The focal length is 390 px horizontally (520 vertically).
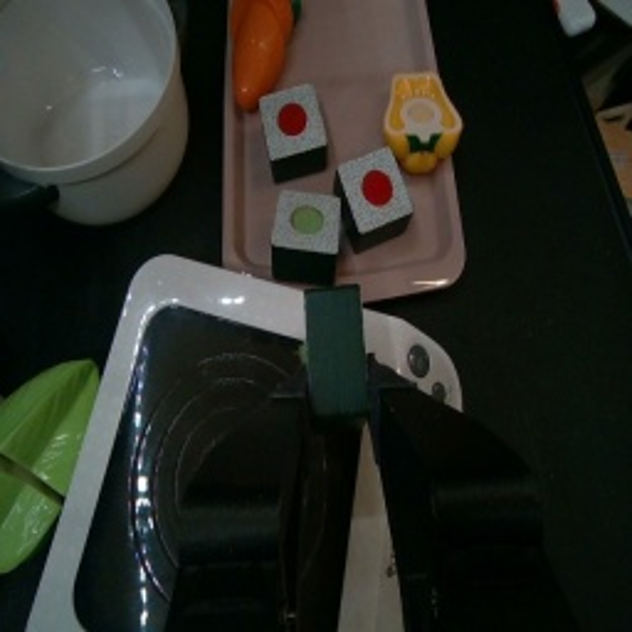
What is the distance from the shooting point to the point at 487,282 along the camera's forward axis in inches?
9.86

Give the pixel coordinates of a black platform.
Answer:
(198, 472)

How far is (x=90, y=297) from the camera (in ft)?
0.805

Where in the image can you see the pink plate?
[243,178]

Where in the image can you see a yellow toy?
[425, 127]

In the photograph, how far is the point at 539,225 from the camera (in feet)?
0.868

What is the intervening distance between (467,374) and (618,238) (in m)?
0.135

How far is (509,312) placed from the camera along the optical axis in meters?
0.246

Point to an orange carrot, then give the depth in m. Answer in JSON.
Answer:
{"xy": [260, 38], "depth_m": 0.273}

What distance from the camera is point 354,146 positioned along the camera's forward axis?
27.8 cm

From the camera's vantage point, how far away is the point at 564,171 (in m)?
0.278

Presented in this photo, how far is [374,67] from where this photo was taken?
0.301 metres

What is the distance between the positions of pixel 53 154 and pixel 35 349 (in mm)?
106

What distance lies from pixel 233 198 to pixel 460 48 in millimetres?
206

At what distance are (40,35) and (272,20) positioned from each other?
159 mm

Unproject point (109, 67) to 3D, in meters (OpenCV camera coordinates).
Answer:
(-0.152, -0.138, 0.280)

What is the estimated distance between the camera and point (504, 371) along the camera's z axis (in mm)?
236

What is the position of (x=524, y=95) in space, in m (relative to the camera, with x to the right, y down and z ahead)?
(0.161, -0.131, 0.298)
